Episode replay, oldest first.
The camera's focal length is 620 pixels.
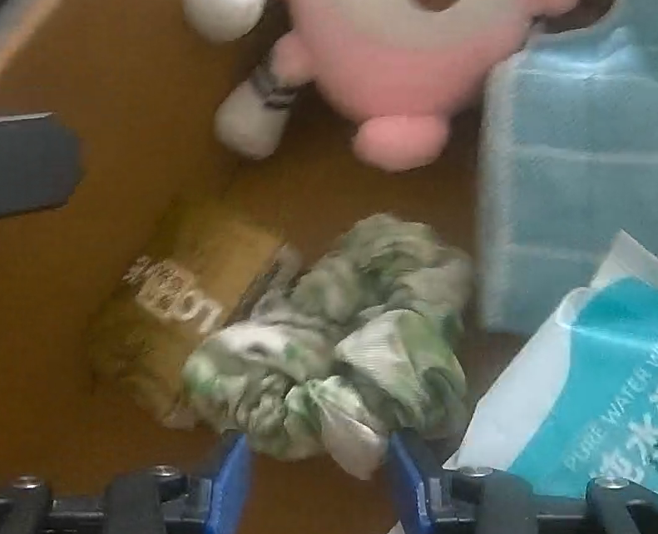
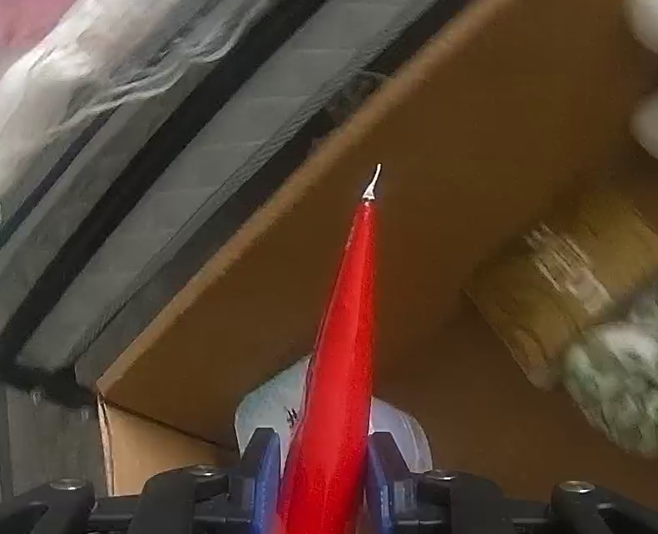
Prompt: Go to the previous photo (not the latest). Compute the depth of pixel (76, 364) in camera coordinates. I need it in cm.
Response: 22.3

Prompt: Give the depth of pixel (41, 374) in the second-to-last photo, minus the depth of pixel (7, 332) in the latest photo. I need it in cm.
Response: -48.2

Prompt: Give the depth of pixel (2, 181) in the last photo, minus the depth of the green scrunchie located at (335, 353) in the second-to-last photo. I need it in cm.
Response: 31.5

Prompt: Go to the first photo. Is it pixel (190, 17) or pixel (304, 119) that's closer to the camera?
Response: pixel (190, 17)

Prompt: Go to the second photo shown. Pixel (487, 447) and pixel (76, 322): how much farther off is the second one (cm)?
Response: 49.3

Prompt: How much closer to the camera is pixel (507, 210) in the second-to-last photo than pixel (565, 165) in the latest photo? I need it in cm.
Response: 5.4

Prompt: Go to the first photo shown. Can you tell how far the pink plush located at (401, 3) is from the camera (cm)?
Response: 18.1

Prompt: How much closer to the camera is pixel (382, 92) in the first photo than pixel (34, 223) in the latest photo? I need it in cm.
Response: 35.2

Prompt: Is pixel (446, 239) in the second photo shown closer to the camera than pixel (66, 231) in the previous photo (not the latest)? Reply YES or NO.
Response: NO.

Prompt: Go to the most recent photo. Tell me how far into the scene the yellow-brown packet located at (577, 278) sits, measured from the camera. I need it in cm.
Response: 21.7

